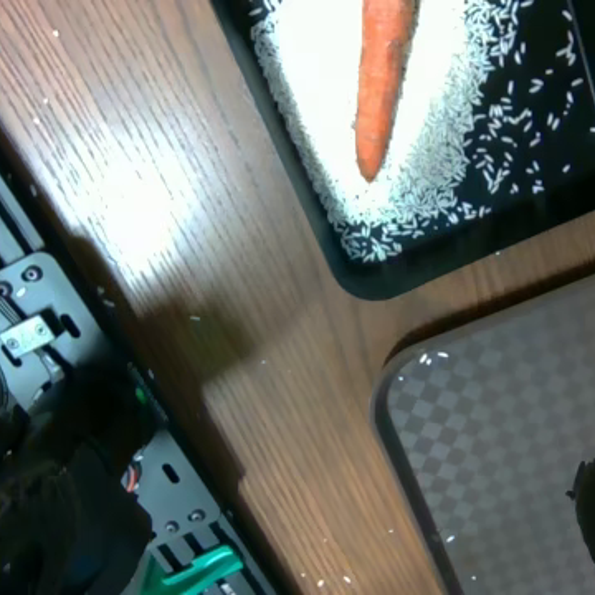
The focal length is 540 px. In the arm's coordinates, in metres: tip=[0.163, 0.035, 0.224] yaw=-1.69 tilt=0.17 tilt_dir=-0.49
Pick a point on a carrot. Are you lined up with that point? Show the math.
Carrot: pixel (376, 63)
Spot straight below the gripper: (298, 236)
Offset right in the picture ≈ 0.039 m
Offset up in the picture ≈ 0.094 m
Picture right, in the arm's axes = (cos(yaw), sin(yaw)) = (cos(-1.69), sin(-1.69)) = (-0.119, -0.993)
Picture up, in the arm's axes = (-sin(yaw), cos(yaw)) = (0.993, -0.119)
Move = offset right · picture right + offset up · picture up = 0.039 · (-0.119, -0.993) + 0.094 · (0.993, -0.119) = (0.089, -0.050) m
Goal = tip + move = (0.163, 0.035) + (0.089, -0.050) = (0.252, -0.015) m
Length of the move = √(0.089² + (-0.050)²) = 0.102 m
Lined up (within 0.02 m)? 0.102 ≥ 0.02, so no
